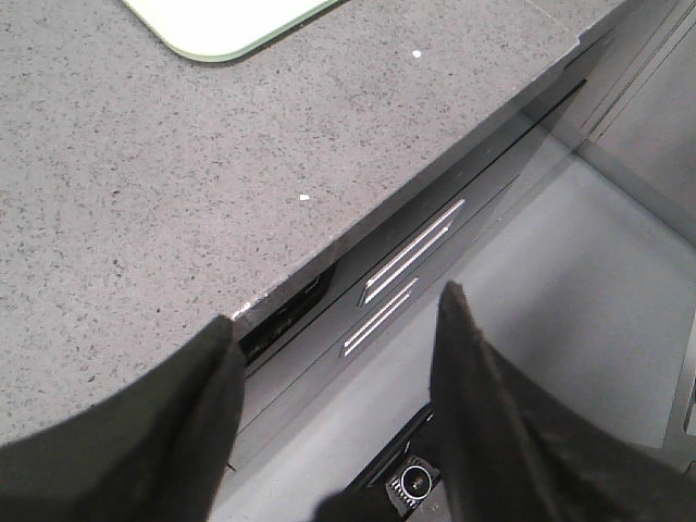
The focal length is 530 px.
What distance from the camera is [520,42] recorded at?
0.379 m

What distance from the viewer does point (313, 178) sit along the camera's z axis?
0.311 meters

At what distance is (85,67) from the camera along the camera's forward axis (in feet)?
1.077

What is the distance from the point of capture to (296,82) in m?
0.341

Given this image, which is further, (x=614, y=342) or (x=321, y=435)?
(x=614, y=342)

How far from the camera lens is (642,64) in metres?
0.956

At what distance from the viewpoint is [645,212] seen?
121.4 centimetres

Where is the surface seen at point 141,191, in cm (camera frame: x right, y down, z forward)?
(-11.4, -2.5, 29.5)

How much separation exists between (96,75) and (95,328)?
0.526 feet

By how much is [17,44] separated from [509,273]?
0.968 metres

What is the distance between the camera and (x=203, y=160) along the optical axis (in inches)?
12.12

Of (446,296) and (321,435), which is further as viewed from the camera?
(321,435)

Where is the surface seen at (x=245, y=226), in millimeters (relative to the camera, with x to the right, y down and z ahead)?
(-57, -6, 292)

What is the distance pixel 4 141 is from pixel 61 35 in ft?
0.273

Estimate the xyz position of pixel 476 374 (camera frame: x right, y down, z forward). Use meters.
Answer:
(0.023, 0.025, 0.096)

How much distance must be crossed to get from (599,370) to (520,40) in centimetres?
85.4

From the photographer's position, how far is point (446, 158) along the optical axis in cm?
34.3

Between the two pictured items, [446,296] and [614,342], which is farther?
[614,342]

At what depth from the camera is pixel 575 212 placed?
1.194m

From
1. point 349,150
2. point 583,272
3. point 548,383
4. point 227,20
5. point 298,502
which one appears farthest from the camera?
point 583,272

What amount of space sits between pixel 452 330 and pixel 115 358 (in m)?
0.199

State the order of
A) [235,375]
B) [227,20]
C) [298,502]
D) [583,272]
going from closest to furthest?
[235,375] → [227,20] → [298,502] → [583,272]

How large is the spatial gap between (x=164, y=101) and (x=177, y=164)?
0.152 feet
